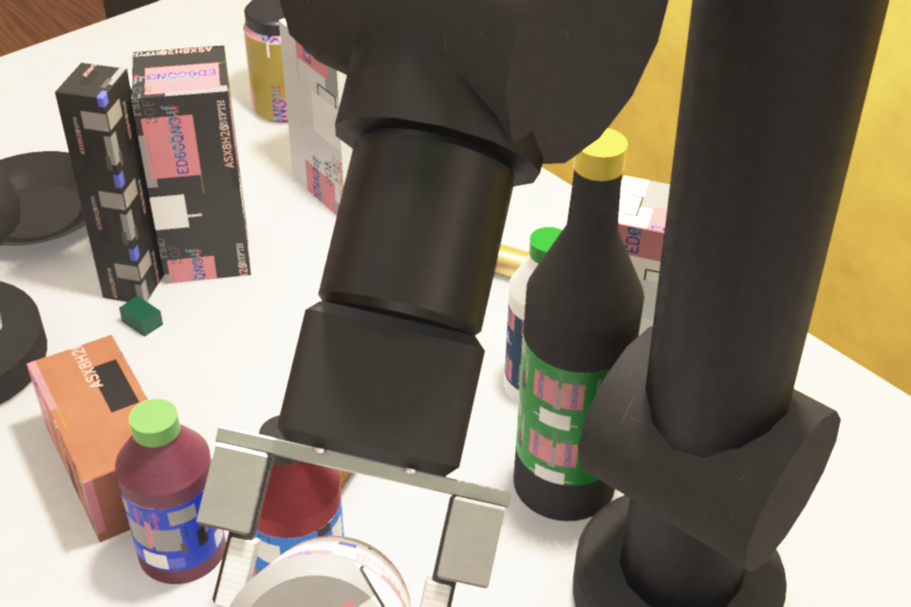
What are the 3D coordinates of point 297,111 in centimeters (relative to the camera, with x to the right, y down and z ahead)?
(-14.6, -17.7, 112.6)

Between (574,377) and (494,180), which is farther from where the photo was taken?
(574,377)

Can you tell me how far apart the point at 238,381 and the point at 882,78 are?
0.65 meters

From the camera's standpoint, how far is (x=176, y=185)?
3.304 ft

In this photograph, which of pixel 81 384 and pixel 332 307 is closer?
pixel 332 307

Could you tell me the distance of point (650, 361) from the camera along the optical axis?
2.240 ft

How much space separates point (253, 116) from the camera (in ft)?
4.19

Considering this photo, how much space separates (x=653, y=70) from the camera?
1359mm

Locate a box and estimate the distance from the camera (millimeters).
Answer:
(111, 179), 965 millimeters

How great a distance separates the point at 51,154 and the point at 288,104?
244 millimetres

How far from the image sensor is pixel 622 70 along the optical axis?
0.48 meters

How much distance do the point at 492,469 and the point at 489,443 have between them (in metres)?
0.03

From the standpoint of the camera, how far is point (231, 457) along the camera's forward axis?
441 mm

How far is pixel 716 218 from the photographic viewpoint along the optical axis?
22.39 inches

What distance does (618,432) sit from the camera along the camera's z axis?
0.71 meters

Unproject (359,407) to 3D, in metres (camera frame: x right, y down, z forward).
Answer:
(-0.035, 0.038, 0.445)

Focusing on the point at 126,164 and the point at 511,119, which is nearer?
the point at 511,119

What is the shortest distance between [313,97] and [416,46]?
0.67 meters
